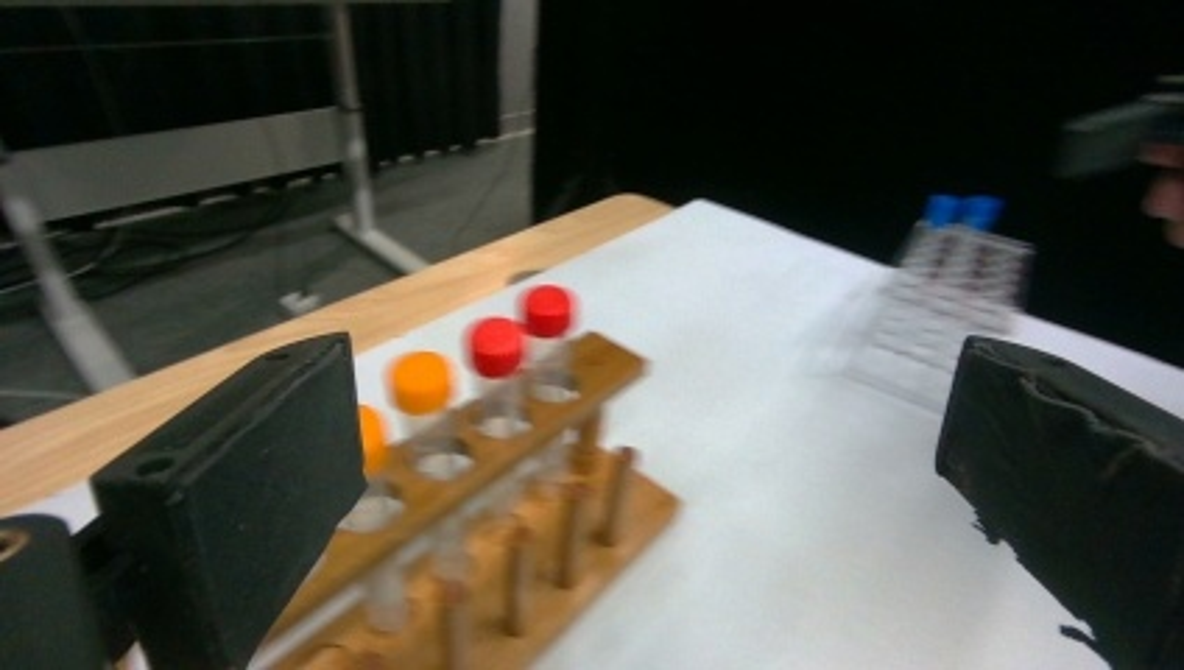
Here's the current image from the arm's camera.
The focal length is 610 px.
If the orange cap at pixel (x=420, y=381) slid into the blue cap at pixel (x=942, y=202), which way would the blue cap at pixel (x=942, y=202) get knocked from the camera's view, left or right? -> right
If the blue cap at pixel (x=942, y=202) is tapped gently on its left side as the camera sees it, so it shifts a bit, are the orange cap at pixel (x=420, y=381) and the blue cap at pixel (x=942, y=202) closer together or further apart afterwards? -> further apart
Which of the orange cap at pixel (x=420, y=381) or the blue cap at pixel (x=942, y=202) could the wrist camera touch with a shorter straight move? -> the orange cap
